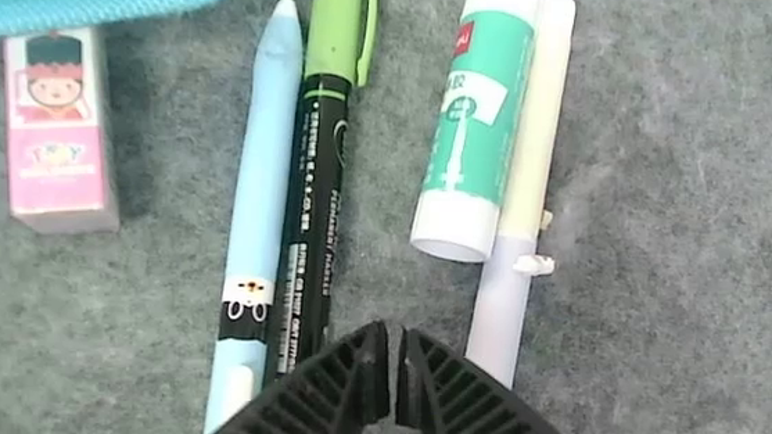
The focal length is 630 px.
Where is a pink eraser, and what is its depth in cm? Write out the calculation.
Pixel: (58, 126)
Edges: (46, 35), (66, 232)
Size in the image = sqrt((66 - 46)^2 + (232 - 35)^2) = 198 px
Actual size ≈ 3.9 cm
Depth = focal length * actual size / size in the image = 630 * 3.9 / 198 = 12.4 cm
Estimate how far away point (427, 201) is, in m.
0.145
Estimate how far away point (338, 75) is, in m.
0.148
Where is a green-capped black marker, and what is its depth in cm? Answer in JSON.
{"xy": [325, 147], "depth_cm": 14.5}
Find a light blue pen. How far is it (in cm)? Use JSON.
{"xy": [254, 203], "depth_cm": 13.8}
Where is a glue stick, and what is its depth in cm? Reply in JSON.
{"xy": [476, 100], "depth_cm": 15.0}
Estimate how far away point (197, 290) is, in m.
0.140
